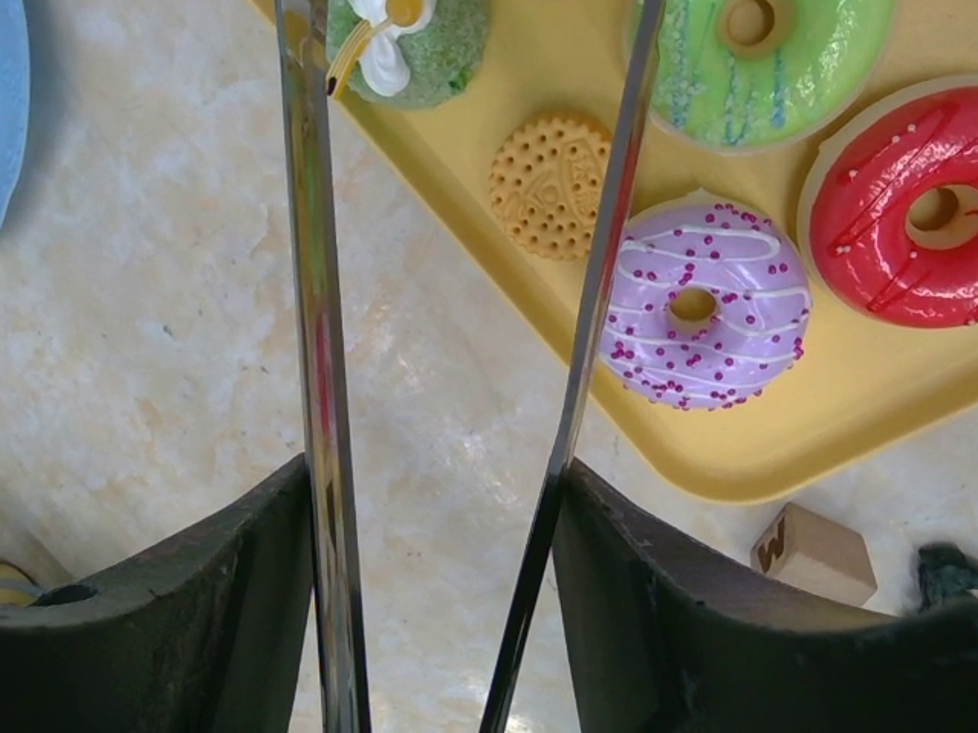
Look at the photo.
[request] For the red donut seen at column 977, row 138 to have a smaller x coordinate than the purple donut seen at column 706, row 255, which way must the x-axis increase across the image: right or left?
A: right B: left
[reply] B: left
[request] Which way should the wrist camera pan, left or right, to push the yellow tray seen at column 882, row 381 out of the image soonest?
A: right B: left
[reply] B: left
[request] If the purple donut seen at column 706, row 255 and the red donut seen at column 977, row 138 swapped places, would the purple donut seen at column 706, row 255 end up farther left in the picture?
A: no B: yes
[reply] A: no
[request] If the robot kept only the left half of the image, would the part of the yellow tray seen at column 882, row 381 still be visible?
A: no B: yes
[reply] A: no
